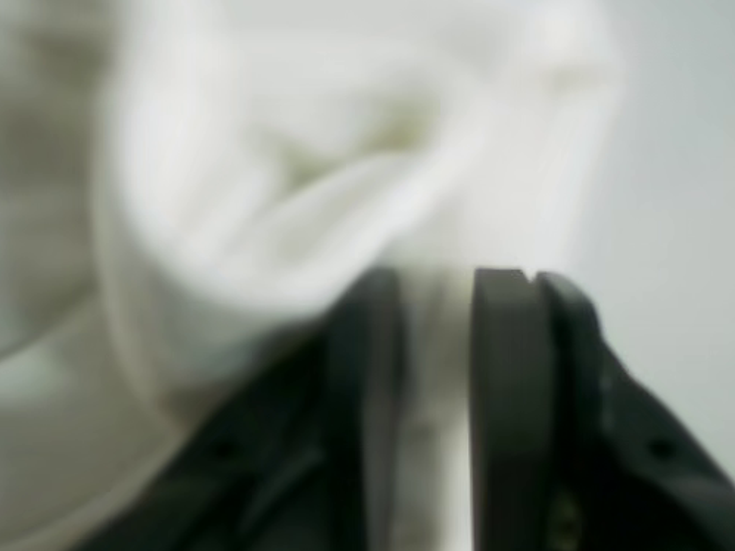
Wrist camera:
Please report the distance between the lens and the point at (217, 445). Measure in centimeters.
8.7
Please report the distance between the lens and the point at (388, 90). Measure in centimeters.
13.4
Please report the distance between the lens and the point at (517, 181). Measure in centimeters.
13.1
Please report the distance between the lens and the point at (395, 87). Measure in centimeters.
13.4
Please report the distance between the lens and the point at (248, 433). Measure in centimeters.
8.8
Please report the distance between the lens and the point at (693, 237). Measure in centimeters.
12.7
